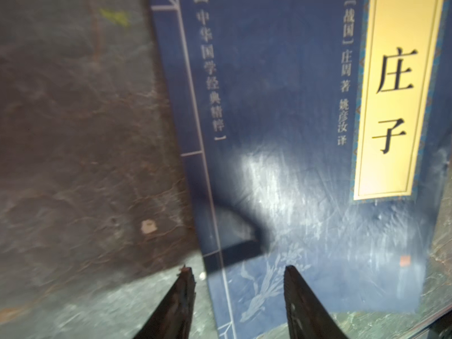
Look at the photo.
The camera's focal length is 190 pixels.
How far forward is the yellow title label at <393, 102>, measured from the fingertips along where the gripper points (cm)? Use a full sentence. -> The approach depth from the fingertips to the yellow title label at <393, 102> is about 3.5 cm.
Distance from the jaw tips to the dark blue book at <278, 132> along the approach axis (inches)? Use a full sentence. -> Moving straight along its axis, the tool tip reaches the level of the dark blue book at <278, 132> after 1.0 in.
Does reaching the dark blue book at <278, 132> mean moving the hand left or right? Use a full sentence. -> To center on the dark blue book at <278, 132>, the arm must translate right.
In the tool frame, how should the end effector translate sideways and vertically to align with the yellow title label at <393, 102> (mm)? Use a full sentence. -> To center the yellow title label at <393, 102> on the tool axis, the gripper moves 76 mm to the right and 73 mm up.
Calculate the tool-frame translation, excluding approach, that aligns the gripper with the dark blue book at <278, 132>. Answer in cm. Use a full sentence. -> The alignment correction needed for the dark blue book at <278, 132> in gripper coordinates is 1.9 cm to the right and 6.1 cm up.
